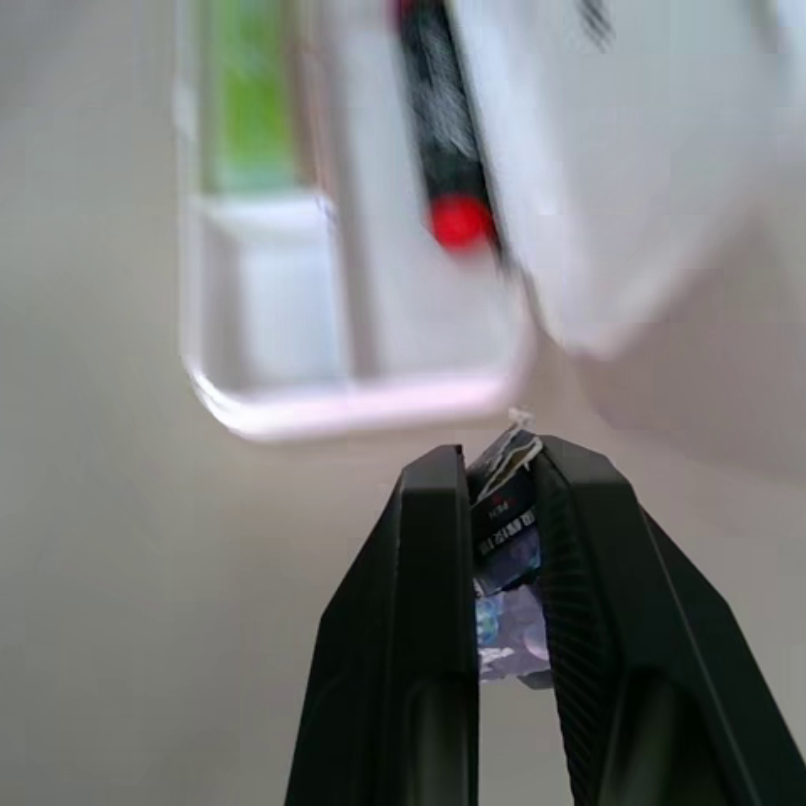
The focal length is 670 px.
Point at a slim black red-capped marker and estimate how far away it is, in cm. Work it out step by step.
Pixel: (445, 138)
Edge pixels: (414, 128), (472, 117)
Size in the image = sqrt((472 - 414)^2 + (128 - 117)^2) = 59 px
Physical size: about 1.7 cm
Depth = focal length * physical size / size in the image = 670 * 1.7 / 59 = 19.3 cm
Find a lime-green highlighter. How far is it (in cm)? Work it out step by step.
Pixel: (247, 138)
Edge pixels: (206, 98), (291, 94)
Size in the image = sqrt((291 - 206)^2 + (98 - 94)^2) = 85 px
Physical size: about 2.4 cm
Depth = focal length * physical size / size in the image = 670 * 2.4 / 85 = 18.9 cm
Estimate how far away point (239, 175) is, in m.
0.179
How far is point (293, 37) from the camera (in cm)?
20.4
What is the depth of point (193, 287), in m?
0.169
